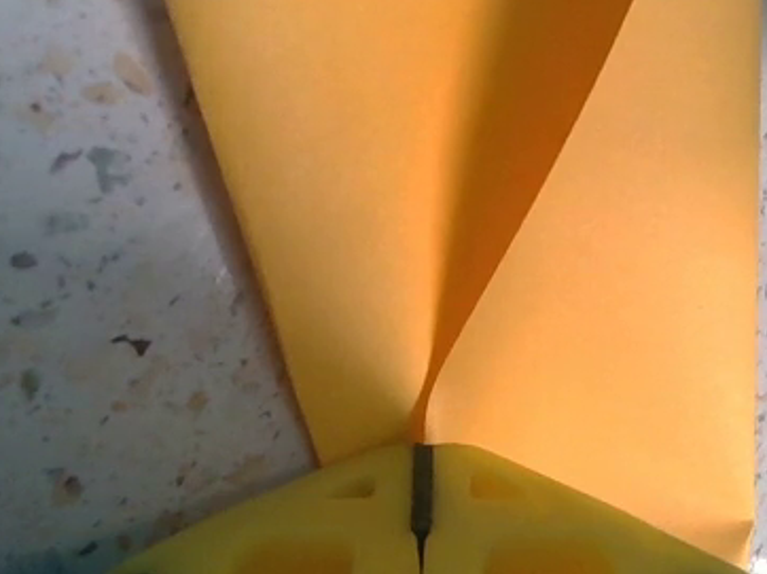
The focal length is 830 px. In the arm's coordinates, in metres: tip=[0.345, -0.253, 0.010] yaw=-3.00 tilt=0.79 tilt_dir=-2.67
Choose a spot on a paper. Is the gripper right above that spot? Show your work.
Paper: at (539, 168)
Where the gripper would land: (406, 480)
Gap right in the picture ≈ 0.014 m
Gap up in the picture ≈ 0.036 m
Picture right, in the arm's axes = (cos(yaw), sin(yaw)) = (cos(-3.00), sin(-3.00)) = (-0.990, -0.141)
Picture up, in the arm's axes = (-sin(yaw), cos(yaw)) = (0.141, -0.990)
Move = gap right × picture right + gap up × picture up = 0.014 × (-0.990, -0.141) + 0.036 × (0.141, -0.990) = (-0.009, -0.038) m
New position = tip + move = (0.345, -0.253) + (-0.009, -0.038) = (0.336, -0.291) m
Distance to move = √((-0.009)² + (-0.038)²) = 0.039 m
Lined up (within 0.02 m)? 0.039 ≥ 0.02, so no
